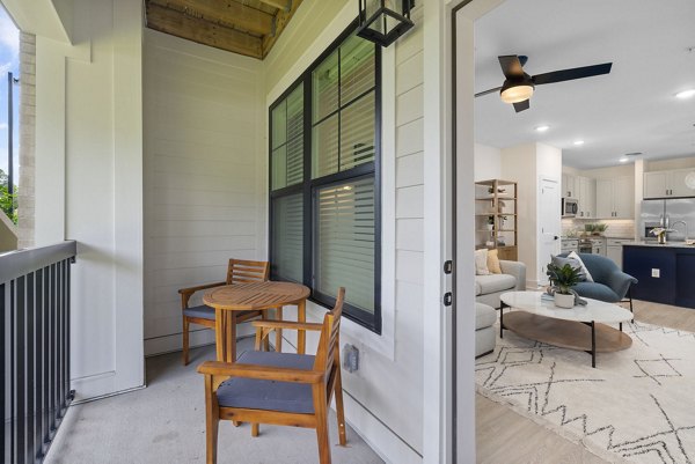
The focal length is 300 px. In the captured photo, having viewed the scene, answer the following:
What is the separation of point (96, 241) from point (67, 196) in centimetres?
35

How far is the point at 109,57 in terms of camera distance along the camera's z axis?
2209 mm

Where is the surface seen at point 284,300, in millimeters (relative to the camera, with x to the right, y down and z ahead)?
(-399, 432, 1927)

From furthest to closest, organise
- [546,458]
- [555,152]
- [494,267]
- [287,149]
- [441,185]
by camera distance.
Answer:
[555,152], [494,267], [287,149], [546,458], [441,185]

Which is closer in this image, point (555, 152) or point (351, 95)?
point (351, 95)

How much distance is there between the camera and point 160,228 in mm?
2896

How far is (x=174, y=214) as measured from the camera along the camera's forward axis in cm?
296

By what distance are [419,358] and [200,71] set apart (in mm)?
3307

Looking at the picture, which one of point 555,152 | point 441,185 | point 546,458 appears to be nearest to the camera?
point 441,185

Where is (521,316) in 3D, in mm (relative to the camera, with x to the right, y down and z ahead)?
(2053, 996, 3590)

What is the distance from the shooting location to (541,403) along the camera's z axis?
2121mm

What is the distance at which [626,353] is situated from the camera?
9.50 ft

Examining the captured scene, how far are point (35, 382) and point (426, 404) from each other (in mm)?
1918

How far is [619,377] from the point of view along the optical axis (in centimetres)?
245

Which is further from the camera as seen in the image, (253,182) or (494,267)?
(494,267)

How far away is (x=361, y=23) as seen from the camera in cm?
144

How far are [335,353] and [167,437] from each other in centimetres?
114

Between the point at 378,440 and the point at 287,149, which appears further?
the point at 287,149

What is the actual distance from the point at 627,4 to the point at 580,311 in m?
2.48

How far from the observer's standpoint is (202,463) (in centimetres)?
158

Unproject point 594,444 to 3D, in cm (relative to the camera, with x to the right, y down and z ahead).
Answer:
(140, 120, 172)

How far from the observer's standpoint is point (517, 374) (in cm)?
252

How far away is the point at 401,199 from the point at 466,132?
0.41m
